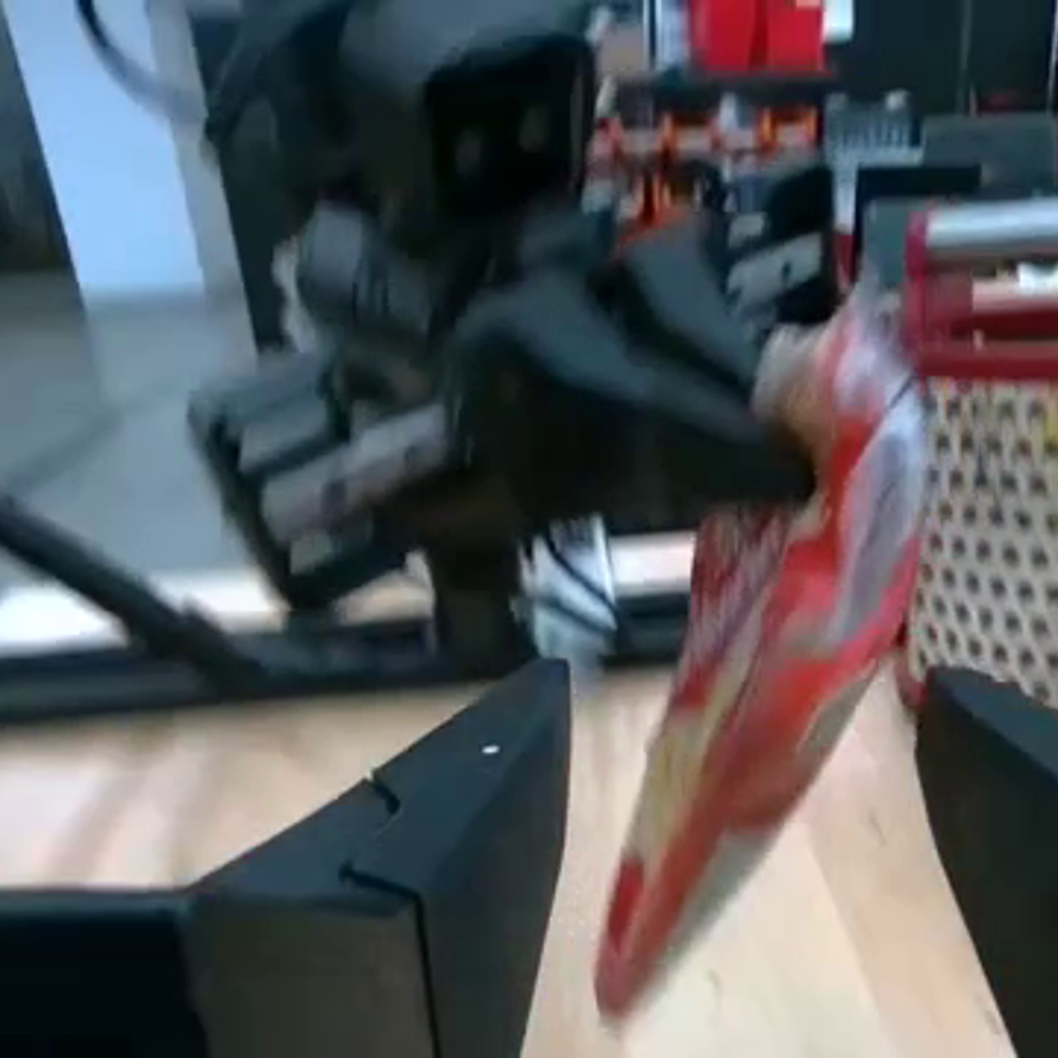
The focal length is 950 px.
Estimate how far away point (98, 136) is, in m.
4.42
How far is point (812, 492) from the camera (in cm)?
17.1
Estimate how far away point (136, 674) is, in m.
0.55
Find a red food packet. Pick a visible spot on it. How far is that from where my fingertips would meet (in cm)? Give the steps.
Where the fingertips would meet: at (741, 699), depth: about 10.9 cm
Red food packet: at (803, 571), depth: about 14.7 cm
Ahead = object depth - fingertip depth = 14.7 - 10.9 = 3.8 cm
Right of the fingertips: about 1.3 cm
Down from the fingertips: about -1.3 cm
Distance = sqrt(ahead^2 + right^2 + down^2) = sqrt(3.8^2 + 1.3^2 + (-1.3)^2) = 4.2 cm
